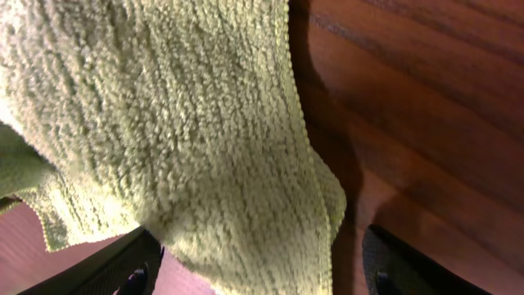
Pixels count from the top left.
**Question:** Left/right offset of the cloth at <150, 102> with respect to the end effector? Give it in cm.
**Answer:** left: 3.2 cm

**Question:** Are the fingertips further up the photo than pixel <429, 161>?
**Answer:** no

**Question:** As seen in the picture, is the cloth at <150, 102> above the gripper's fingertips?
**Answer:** yes

